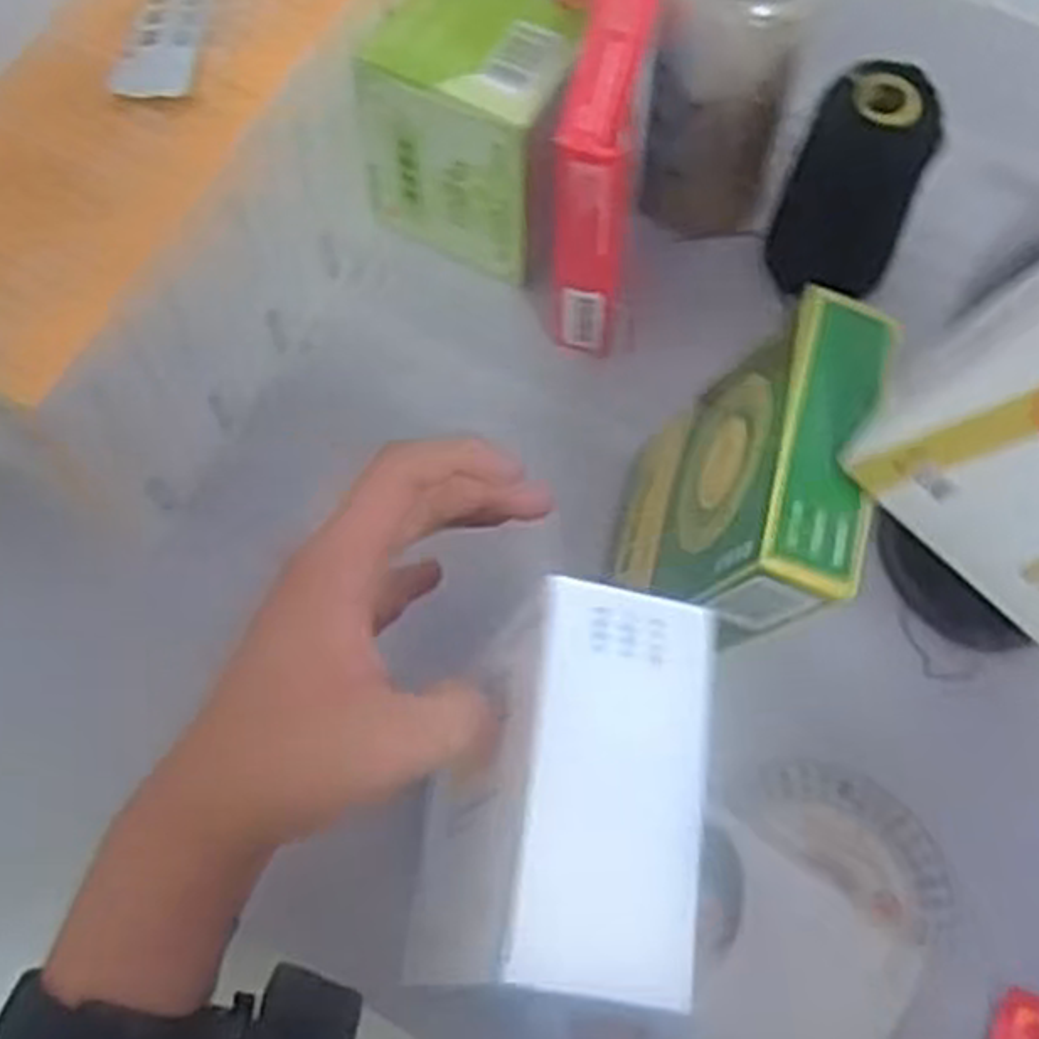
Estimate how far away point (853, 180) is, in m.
0.492
